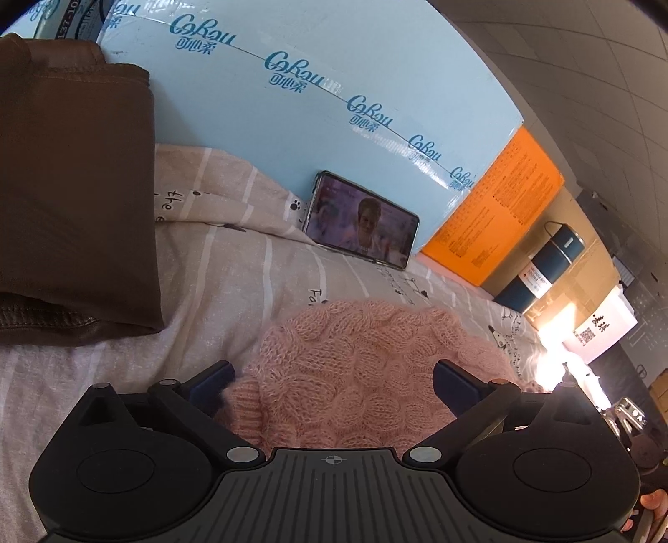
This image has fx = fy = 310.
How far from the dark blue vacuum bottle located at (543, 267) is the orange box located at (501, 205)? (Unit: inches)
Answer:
5.4 inches
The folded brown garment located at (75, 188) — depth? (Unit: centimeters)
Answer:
9.4 centimeters
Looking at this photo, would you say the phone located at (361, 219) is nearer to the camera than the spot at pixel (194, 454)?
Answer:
no
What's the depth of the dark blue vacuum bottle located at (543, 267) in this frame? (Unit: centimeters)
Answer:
46.1 centimeters
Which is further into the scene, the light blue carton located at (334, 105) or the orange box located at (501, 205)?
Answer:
the orange box
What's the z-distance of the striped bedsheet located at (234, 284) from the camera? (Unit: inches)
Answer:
7.0 inches
